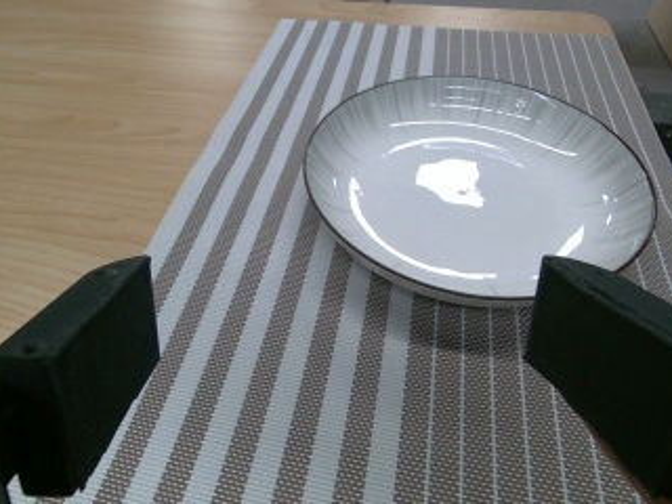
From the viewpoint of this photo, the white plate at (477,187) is 28 centimetres away.
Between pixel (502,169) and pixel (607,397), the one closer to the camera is pixel (607,397).
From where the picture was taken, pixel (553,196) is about 28 centimetres away.
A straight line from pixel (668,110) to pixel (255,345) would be 177 centimetres long.
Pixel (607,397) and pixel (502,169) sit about 24 centimetres from each other.
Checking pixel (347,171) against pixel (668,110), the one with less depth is pixel (347,171).
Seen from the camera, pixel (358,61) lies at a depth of 39 centimetres.
